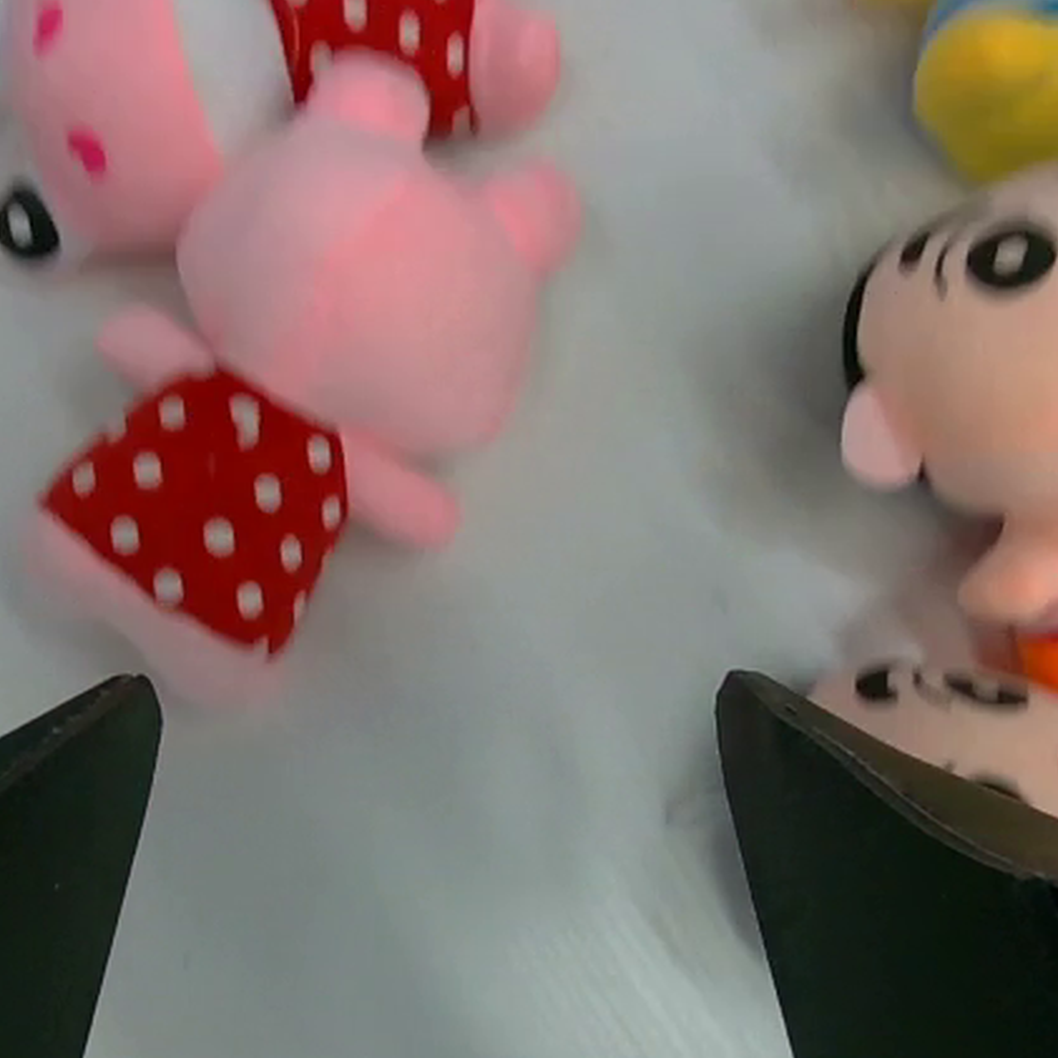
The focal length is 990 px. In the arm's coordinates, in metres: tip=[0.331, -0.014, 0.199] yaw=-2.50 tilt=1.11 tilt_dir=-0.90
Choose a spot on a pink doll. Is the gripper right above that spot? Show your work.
Pink doll: at (360, 285)
Where the gripper would land: (475, 762)
Offset right in the image: about -0.027 m
Offset up in the image: about 0.125 m
Image right, in the arm's axes = (cos(yaw), sin(yaw)) = (cos(-2.50), sin(-2.50)) = (-0.801, -0.598)
Image up, in the arm's axes = (-sin(yaw), cos(yaw)) = (0.598, -0.801)
Move = offset right * image right + offset up * image up = -0.027 * (-0.801, -0.598) + 0.125 * (0.598, -0.801) = (0.096, -0.084) m
Goal = tip + move = (0.331, -0.014) + (0.096, -0.084) = (0.427, -0.098) m
Length of the move = sqrt(0.096^2 + (-0.084)^2) = 0.128 m
Lined up (within 0.02 m)? 0.128 >= 0.02, so no
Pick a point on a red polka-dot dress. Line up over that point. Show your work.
Red polka-dot dress: at (217, 498)
Where the gripper would land: (475, 762)
Offset right in the image: about -0.069 m
Offset up in the image: about 0.069 m
Image right, in the arm's axes = (cos(yaw), sin(yaw)) = (cos(-2.50), sin(-2.50)) = (-0.801, -0.598)
Image up, in the arm's axes = (-sin(yaw), cos(yaw)) = (0.598, -0.801)
Move = offset right * image right + offset up * image up = -0.069 * (-0.801, -0.598) + 0.069 * (0.598, -0.801) = (0.097, -0.014) m
Goal = tip + move = (0.331, -0.014) + (0.097, -0.014) = (0.428, -0.028) m
Length of the move = sqrt(0.097^2 + (-0.014)^2) = 0.098 m
Already lined up (within 0.02 m)? 0.098 >= 0.02, so no
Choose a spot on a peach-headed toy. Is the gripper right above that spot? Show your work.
Peach-headed toy: at (1031, 340)
Where the gripper would land: (475, 762)
Offset right in the image: about 0.150 m
Offset up in the image: about 0.104 m
Image right, in the arm's axes = (cos(yaw), sin(yaw)) = (cos(-2.50), sin(-2.50)) = (-0.801, -0.598)
Image up, in the arm's axes = (-sin(yaw), cos(yaw)) = (0.598, -0.801)
Move = offset right * image right + offset up * image up = 0.150 * (-0.801, -0.598) + 0.104 * (0.598, -0.801) = (-0.058, -0.173) m
Goal = tip + move = (0.331, -0.014) + (-0.058, -0.173) = (0.273, -0.187) m
Length of the move = sqrt((-0.058)^2 + (-0.173)^2) = 0.182 m
Lined up (within 0.02 m)? 0.182 >= 0.02, so no
